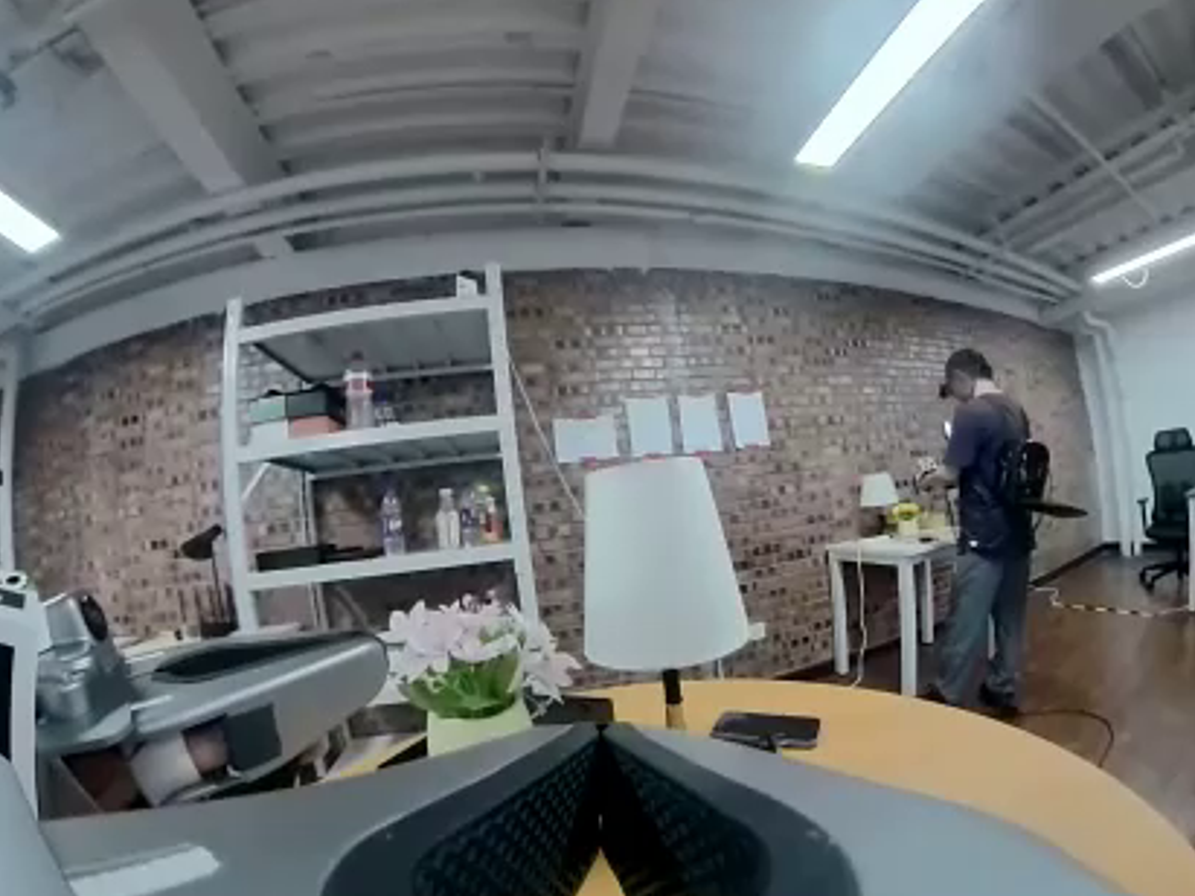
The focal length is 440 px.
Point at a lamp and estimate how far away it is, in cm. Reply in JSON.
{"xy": [664, 606], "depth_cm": 34.2}
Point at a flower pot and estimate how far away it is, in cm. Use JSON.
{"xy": [452, 734], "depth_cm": 41.9}
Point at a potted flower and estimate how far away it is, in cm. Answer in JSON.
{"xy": [469, 658], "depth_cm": 43.4}
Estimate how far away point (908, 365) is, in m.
2.478
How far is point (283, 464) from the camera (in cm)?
141.9
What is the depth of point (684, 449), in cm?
213.2
